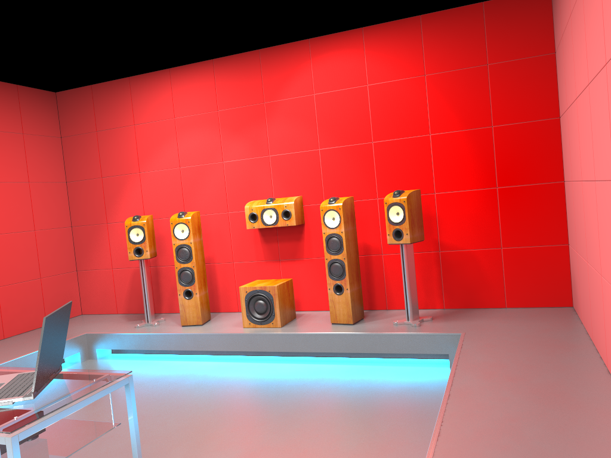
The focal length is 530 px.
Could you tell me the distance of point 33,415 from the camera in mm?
1684

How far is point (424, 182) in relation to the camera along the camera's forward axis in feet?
14.9

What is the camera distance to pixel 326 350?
413cm

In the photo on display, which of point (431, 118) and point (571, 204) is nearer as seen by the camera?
point (571, 204)

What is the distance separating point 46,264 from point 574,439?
5.18 m

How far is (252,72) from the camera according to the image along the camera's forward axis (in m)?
5.01

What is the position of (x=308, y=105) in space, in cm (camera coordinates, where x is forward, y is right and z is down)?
(484, 3, -113)

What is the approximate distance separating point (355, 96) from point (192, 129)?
1.69m

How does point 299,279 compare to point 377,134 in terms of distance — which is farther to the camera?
point 299,279

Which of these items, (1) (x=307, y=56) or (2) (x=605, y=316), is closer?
(2) (x=605, y=316)

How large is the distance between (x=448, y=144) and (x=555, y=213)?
1.01 meters

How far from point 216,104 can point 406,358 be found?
2961 millimetres

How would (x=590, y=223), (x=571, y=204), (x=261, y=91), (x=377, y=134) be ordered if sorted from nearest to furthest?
1. (x=590, y=223)
2. (x=571, y=204)
3. (x=377, y=134)
4. (x=261, y=91)

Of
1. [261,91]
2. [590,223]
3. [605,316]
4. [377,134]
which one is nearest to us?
[605,316]

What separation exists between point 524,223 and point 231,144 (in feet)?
9.03

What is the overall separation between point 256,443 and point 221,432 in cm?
30

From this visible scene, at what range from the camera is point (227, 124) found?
16.9 feet

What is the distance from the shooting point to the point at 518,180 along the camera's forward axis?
4.27 meters

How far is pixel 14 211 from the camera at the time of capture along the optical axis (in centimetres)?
526

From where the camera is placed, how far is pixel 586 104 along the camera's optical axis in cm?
284

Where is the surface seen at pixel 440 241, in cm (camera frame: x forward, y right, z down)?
(453, 116, 11)

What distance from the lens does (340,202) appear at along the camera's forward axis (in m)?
4.27

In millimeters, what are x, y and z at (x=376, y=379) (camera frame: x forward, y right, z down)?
(3704, 499, 1055)
